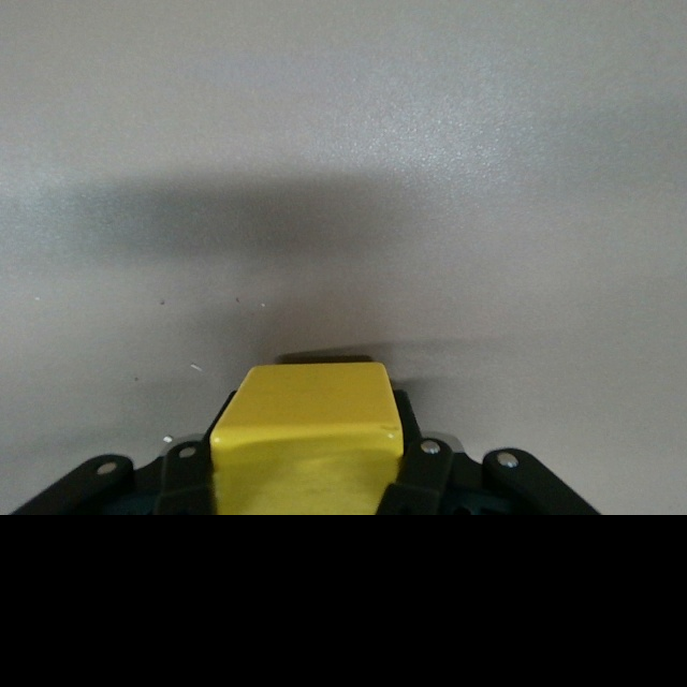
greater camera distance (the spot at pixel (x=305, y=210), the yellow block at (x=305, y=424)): the spot at pixel (x=305, y=210)
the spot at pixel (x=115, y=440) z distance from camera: 0.166 m
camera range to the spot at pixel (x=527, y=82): 0.143 m
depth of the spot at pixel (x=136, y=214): 0.150 m
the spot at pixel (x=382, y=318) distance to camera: 0.158 m
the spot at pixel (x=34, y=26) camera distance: 0.139 m
